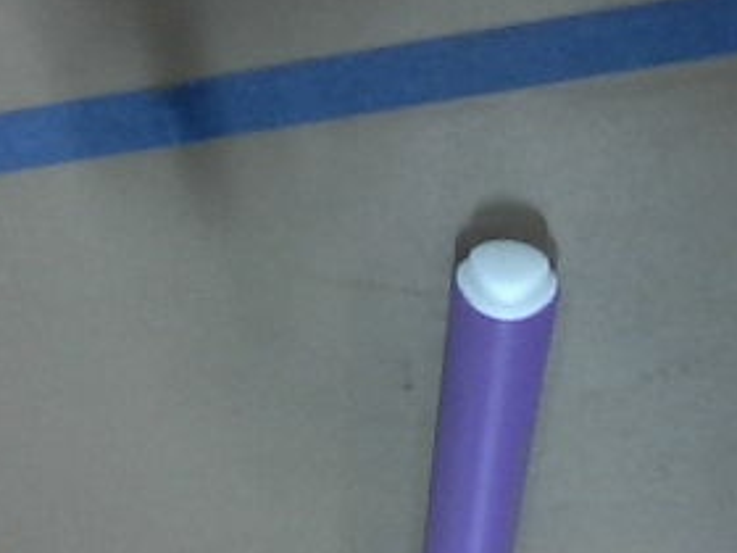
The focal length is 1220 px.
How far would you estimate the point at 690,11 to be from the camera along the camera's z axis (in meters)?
0.16

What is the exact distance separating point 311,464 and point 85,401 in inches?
1.60

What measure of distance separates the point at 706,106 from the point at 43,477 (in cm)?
13.4

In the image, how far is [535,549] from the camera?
0.22 metres

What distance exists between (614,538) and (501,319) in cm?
6.4

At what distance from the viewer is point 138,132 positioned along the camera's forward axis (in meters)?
0.18

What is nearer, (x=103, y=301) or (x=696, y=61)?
(x=696, y=61)

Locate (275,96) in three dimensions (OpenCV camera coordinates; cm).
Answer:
(-1.4, -2.6, 17.6)

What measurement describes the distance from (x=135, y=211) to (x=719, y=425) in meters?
0.10

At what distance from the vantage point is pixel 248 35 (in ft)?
0.56

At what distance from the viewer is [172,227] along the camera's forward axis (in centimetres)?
19.1

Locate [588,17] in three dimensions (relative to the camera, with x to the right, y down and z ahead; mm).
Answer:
(30, -35, 165)

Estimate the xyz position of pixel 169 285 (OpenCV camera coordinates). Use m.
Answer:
(-0.032, 0.001, 0.198)

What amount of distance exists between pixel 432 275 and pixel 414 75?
0.113 feet

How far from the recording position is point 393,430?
21.1 cm

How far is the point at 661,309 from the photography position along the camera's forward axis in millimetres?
191

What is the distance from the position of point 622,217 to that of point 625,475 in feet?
0.17

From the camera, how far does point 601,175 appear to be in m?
0.18

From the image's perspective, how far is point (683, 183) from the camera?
7.00 inches

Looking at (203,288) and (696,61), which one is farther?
(203,288)
